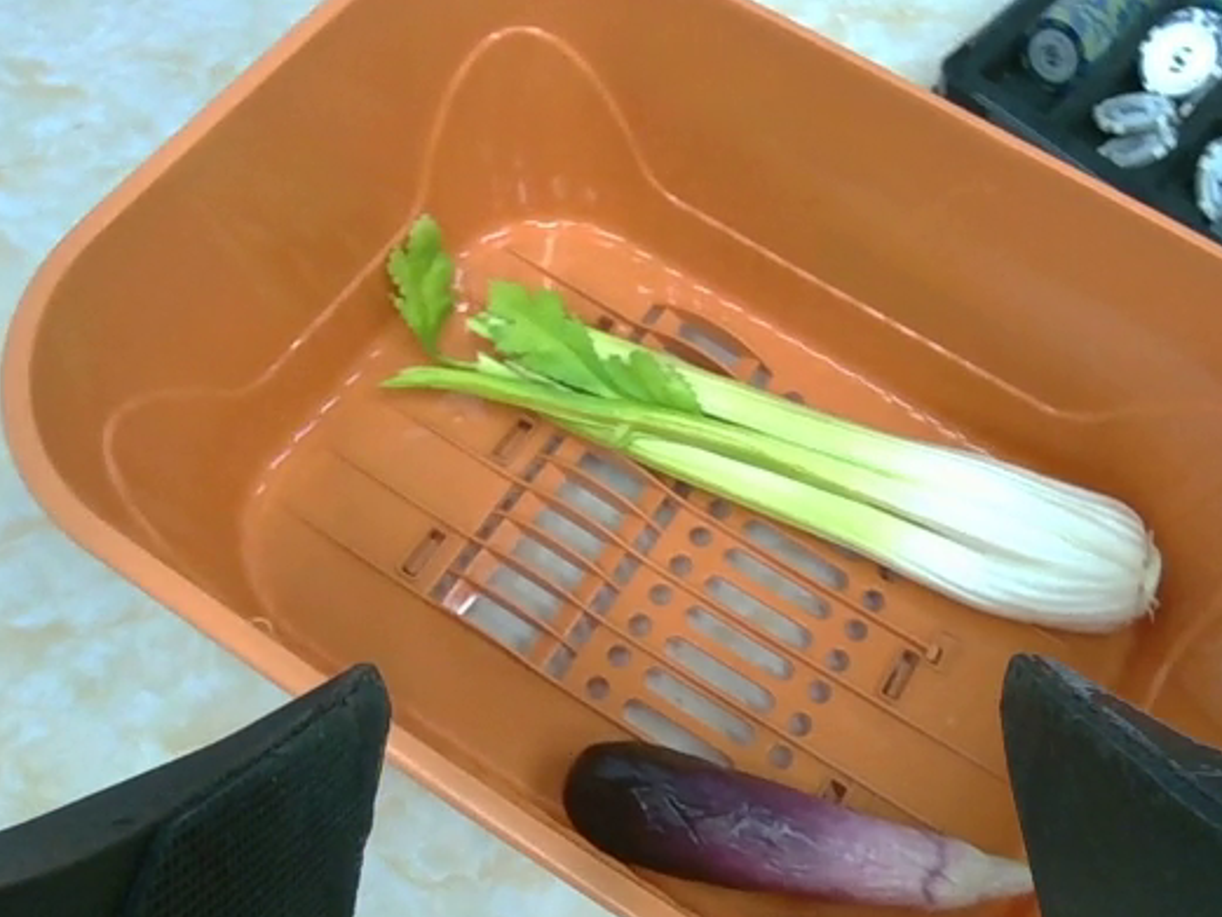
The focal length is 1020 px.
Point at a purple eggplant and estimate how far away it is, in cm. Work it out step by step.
Pixel: (793, 836)
Edge pixels: (567, 782), (976, 903)
Size in the image = √((976 − 567)² + (903 − 782)²) = 427 px
True size ≈ 15.2 cm
Distance from the camera = focal length × true size / size in the image = 1020 × 15.2 / 427 = 36.3 cm
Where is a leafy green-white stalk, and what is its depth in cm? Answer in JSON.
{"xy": [817, 467], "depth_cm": 41.3}
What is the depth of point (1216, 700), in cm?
33.4
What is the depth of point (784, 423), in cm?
41.9
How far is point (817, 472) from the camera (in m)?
0.413
